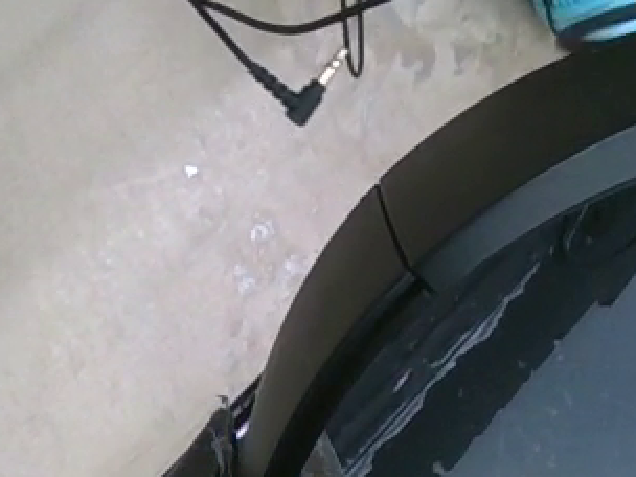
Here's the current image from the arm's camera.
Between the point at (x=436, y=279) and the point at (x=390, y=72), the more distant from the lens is the point at (x=390, y=72).
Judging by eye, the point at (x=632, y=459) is 57.3 centimetres from the camera.
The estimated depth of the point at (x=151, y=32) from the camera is 37.8 centimetres.
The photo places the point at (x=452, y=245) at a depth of 8.6 centimetres.
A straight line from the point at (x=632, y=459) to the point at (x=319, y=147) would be 31.0 centimetres long.
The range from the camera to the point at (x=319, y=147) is 43.1 centimetres.
